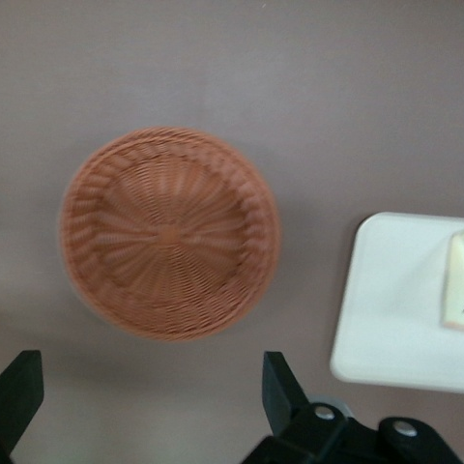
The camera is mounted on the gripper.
The depth of the basket at pixel (171, 224) is fifty-four centimetres.
The basket at pixel (171, 224) measures twenty-nine centimetres across.
